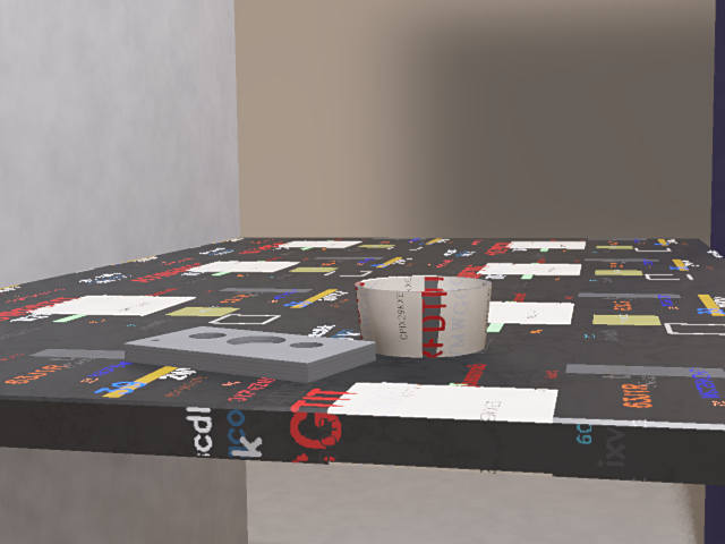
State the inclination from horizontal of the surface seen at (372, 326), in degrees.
about 83 deg
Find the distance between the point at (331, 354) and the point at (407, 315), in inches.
about 3 inches
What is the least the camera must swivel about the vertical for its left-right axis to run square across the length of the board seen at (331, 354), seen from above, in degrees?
about 59 deg
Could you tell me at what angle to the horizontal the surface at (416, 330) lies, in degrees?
about 83 deg
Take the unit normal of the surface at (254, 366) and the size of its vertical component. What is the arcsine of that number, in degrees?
about 0 deg
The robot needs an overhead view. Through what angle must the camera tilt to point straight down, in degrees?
about 84 deg
